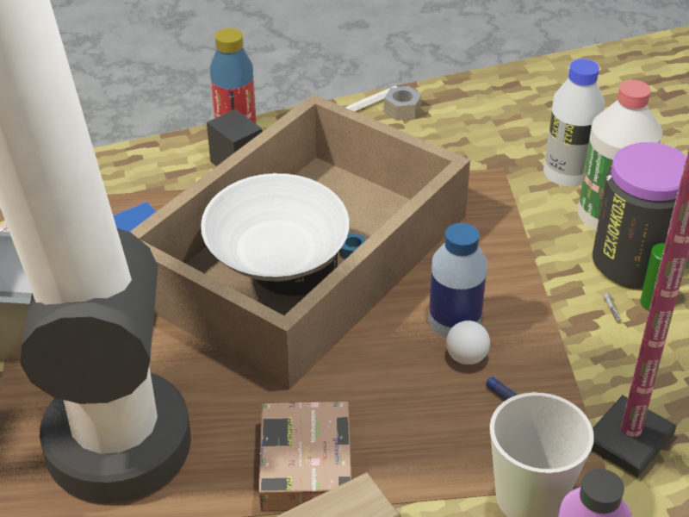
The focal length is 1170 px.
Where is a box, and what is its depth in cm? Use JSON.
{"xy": [302, 452], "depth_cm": 96.8}
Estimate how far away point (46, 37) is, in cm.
72.0
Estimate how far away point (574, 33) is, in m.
2.71
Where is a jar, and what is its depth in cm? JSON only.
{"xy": [636, 209], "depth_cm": 108.8}
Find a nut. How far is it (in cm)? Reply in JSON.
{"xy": [402, 102], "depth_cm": 135.7}
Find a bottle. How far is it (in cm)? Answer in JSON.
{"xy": [573, 123], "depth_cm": 122.1}
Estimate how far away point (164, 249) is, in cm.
113.7
